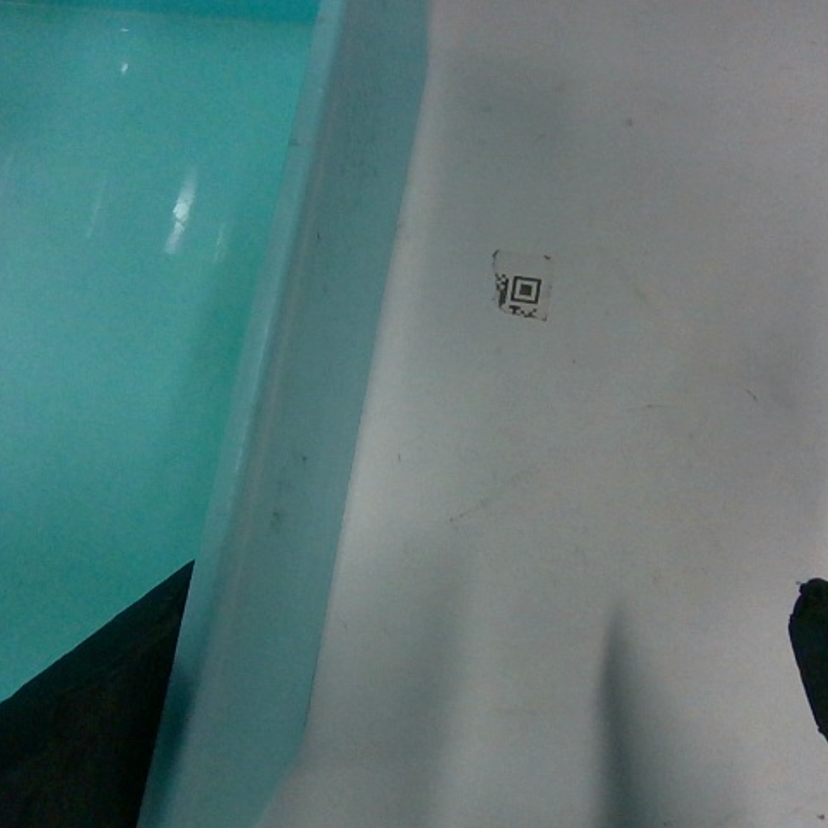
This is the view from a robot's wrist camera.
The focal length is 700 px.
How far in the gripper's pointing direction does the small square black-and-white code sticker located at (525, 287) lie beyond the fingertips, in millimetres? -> 106 millimetres
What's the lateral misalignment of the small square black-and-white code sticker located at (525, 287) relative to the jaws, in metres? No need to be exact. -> right by 0.01 metres
